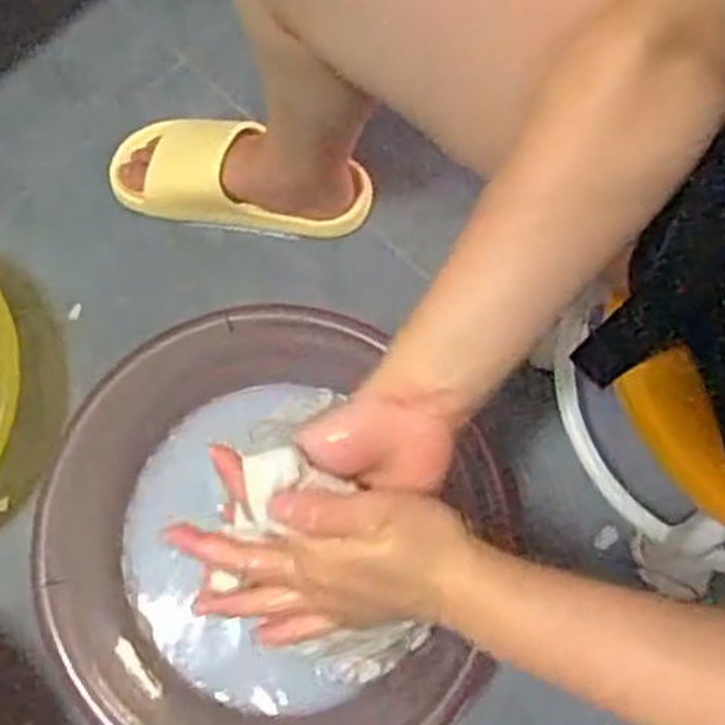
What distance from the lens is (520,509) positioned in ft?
2.640

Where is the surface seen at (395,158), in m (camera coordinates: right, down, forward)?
(0.031, -0.195, 0.836)

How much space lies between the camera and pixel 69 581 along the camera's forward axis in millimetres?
742

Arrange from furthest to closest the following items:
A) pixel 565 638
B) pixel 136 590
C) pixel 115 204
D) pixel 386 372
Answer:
pixel 115 204, pixel 136 590, pixel 386 372, pixel 565 638

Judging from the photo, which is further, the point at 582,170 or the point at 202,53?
the point at 202,53

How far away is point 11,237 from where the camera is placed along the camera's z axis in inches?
33.75

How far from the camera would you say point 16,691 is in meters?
0.792

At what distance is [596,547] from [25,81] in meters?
0.721

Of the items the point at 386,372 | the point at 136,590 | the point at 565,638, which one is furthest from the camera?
the point at 136,590

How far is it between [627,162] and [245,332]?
1.232 ft

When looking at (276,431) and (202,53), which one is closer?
(276,431)

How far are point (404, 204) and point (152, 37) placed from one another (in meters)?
0.338

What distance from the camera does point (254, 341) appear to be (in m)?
0.729

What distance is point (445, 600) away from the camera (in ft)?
1.425

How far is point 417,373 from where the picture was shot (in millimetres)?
461

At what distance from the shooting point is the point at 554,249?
17.53 inches

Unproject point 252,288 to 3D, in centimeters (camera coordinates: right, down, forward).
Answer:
(-10.7, -7.3, 85.1)

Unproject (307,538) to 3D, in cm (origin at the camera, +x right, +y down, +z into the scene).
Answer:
(-2.8, 8.3, 44.5)

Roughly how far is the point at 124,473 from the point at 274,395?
14.6 centimetres

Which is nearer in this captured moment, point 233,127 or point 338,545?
point 338,545

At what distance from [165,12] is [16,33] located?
159 millimetres

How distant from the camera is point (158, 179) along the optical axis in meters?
0.836

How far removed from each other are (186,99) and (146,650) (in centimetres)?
53.3
